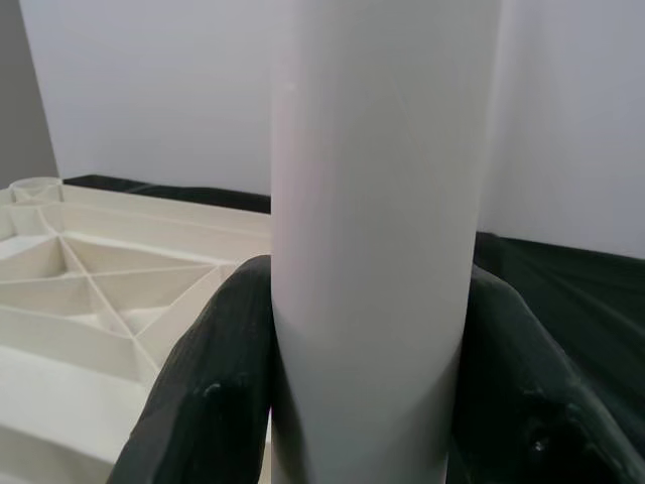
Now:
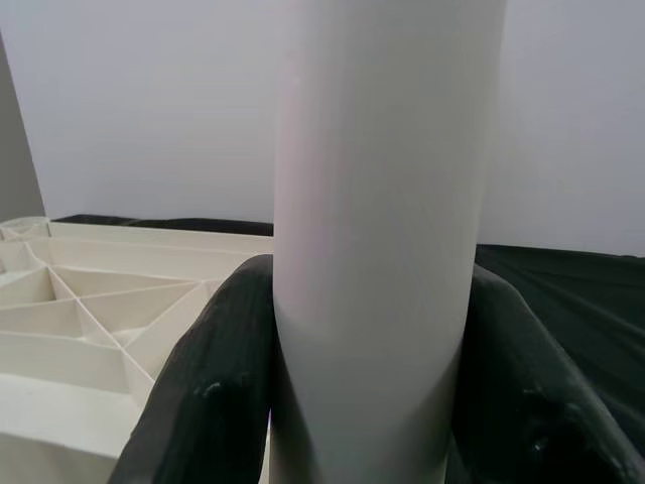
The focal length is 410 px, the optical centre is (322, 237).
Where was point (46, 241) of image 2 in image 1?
[58, 206]
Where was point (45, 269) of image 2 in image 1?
[56, 239]
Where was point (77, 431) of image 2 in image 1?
[84, 422]
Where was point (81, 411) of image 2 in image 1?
[89, 400]
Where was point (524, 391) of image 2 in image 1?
on the gripper
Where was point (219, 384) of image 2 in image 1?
on the gripper
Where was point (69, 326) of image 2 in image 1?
[79, 304]
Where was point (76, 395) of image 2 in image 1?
[84, 381]
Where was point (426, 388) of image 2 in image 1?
on the gripper
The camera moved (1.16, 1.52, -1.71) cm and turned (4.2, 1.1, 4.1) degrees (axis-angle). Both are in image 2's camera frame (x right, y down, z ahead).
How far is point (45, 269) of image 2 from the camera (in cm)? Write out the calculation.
In image 1: (56, 239)
Lens distortion: small
Without the rotation = (56, 239) rotated by (-4.2, -1.1, -4.1) degrees = (45, 289)
Parallax in y = 289 - 269 = 20 px
Pixels from centre = 289 - 237 = 52 px
Depth = (focal length * move down - pixels from centre * move ahead) / parallax = (410 * 1.52 - 52 * (-1.71)) / 20 = (623.2 - (-88.92)) / 20 = 712.12 / 20 = 35.6 cm
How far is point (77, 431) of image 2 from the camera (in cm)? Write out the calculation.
In image 1: (84, 422)
Lens distortion: small
Without the rotation = (84, 422) rotated by (-4.2, -1.1, -4.1) degrees = (80, 480)
Parallax in y = 480 - 431 = 49 px
Pixels from centre = 480 - 237 = 243 px
Depth = (focal length * move down - pixels from centre * move ahead) / parallax = (410 * 1.52 - 243 * (-1.71)) / 49 = (623.2 - (-415.53)) / 49 = 1038.73 / 49 = 21.2 cm
